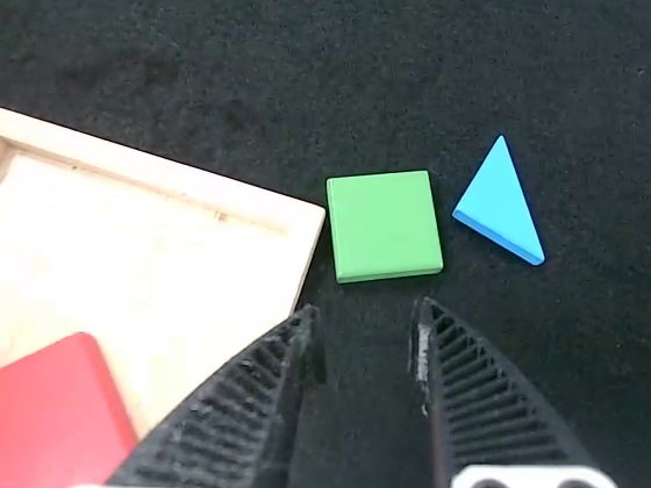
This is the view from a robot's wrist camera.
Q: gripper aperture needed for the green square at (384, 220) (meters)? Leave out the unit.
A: 0.035
